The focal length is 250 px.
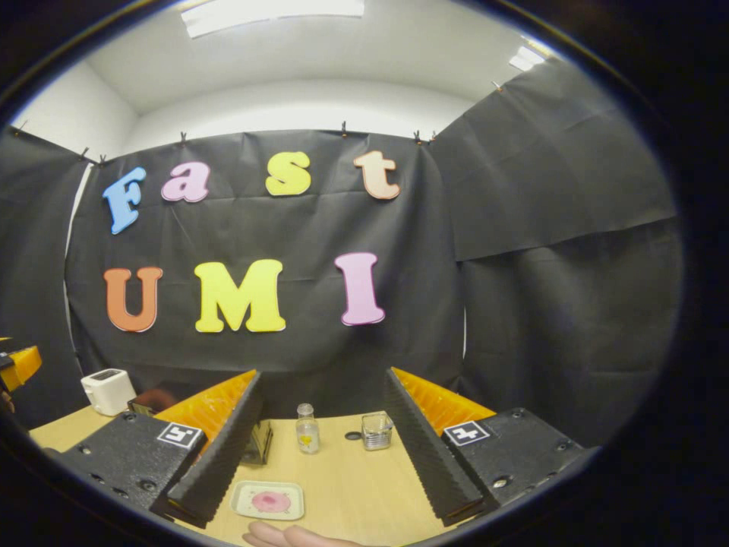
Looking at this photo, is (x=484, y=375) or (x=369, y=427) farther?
(x=484, y=375)

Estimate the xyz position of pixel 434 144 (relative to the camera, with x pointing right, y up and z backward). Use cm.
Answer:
(43.8, 81.8, -118.2)

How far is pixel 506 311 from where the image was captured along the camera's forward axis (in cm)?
82.9

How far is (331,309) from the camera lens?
0.93 meters

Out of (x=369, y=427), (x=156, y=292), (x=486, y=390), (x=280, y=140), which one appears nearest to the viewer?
(x=369, y=427)

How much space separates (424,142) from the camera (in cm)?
123.9

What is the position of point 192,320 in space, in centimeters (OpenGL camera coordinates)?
(-64.9, -20.6, -75.7)

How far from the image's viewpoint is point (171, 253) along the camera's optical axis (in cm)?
75.7

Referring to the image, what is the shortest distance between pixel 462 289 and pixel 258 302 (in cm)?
89.0

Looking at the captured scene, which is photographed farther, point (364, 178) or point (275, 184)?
point (364, 178)

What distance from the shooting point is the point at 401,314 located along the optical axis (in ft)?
3.35

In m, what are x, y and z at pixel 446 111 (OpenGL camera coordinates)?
(0.731, 1.429, -1.452)

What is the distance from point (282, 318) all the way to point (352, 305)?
0.905 feet

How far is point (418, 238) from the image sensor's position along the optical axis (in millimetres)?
1093

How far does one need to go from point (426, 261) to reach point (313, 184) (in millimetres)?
637

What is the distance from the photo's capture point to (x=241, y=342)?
0.81 m

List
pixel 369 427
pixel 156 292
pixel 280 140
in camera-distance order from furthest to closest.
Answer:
pixel 280 140, pixel 156 292, pixel 369 427

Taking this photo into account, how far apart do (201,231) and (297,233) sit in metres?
0.41

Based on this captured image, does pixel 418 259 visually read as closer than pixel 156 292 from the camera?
No

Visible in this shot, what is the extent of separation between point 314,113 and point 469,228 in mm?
1107

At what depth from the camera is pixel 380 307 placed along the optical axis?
0.99 m

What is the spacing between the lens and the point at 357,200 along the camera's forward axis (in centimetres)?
104.0

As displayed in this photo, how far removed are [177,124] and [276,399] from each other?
1861 millimetres
